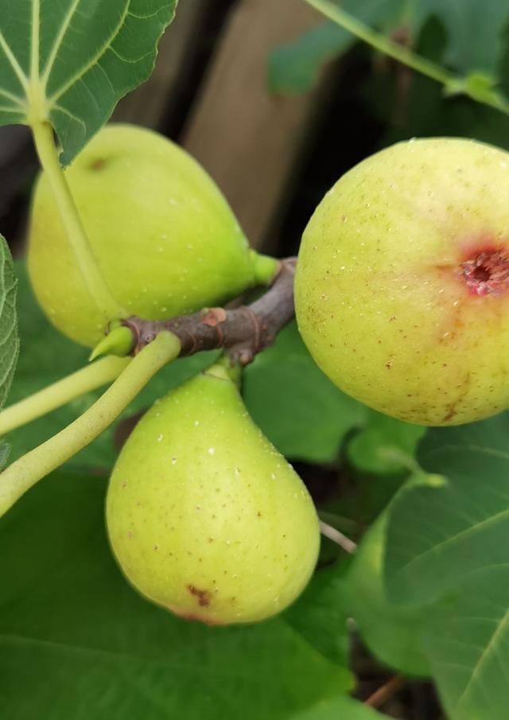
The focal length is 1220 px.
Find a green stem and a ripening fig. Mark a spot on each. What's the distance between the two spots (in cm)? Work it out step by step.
Green stem: pixel (72, 221), depth ≈ 24.3 cm
Ripening fig: pixel (209, 510), depth ≈ 23.2 cm
Gap in the image plane ≈ 6.2 cm
Depth gap = 24.3 - 23.2 = 1.1 cm
Straight-line distance = √(gap in the image plane² + depth gap²) = √(6.2² + 1.1²) = 6.3 cm
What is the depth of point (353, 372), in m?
0.220
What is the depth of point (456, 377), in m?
0.214
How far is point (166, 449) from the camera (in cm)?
23.9
